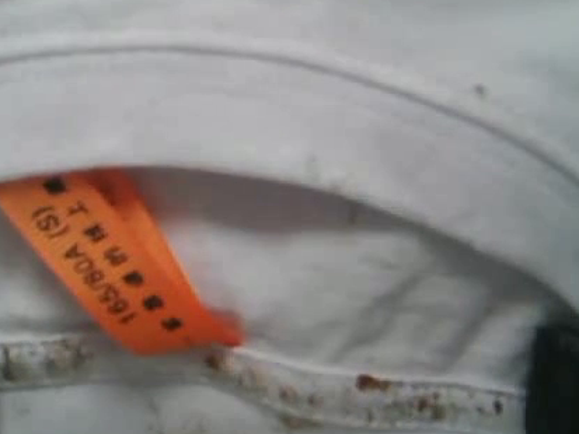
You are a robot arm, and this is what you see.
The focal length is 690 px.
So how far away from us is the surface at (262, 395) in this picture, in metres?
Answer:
Approximately 0.120 metres
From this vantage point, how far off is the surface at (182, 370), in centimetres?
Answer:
Approximately 12.3 centimetres
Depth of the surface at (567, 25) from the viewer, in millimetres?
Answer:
Approximately 105 millimetres
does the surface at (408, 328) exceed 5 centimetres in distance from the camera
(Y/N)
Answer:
Y
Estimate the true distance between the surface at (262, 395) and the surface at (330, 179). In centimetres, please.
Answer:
Approximately 4.3 centimetres
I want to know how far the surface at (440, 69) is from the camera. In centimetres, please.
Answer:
Approximately 10.4 centimetres
